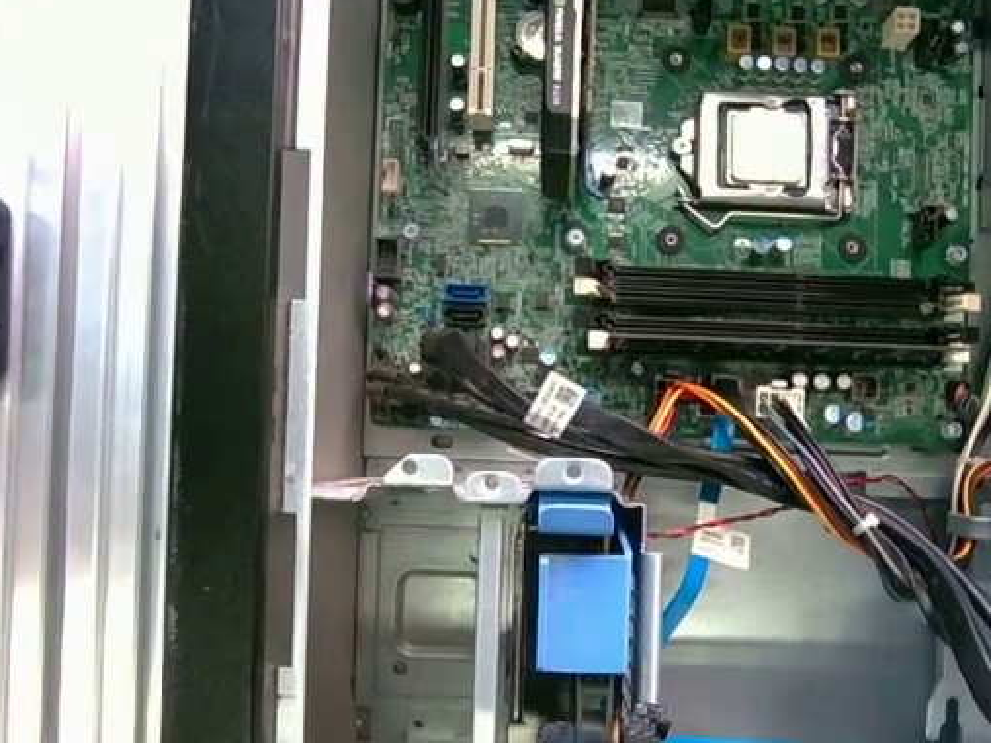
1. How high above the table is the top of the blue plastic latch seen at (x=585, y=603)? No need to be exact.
16 cm
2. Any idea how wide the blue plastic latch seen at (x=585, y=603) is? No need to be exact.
2 cm
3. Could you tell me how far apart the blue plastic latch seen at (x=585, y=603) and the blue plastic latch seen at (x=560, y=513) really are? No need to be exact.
2 cm
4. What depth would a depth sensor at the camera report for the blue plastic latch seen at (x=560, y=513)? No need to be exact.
17 cm
